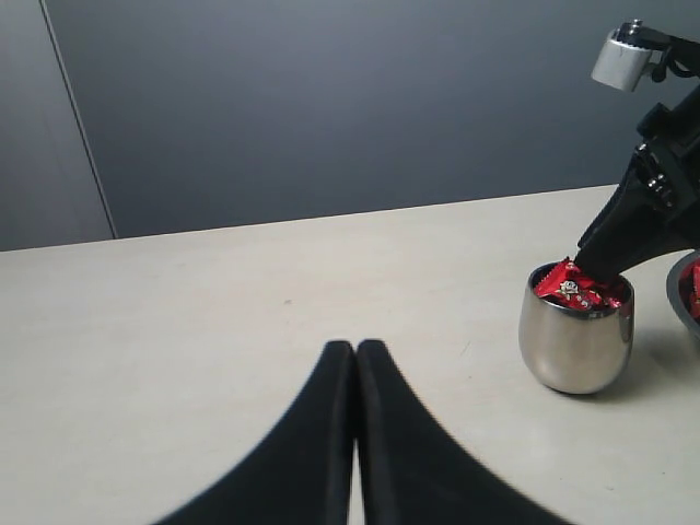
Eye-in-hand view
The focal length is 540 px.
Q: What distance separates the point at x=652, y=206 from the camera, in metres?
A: About 0.349 m.
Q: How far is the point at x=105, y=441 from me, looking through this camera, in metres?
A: About 0.401 m.
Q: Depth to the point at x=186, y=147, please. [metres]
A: About 0.951 m.
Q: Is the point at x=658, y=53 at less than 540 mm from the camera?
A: Yes.
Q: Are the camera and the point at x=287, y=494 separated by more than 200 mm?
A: No.
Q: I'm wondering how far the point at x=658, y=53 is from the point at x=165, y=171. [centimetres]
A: About 81.2 cm.
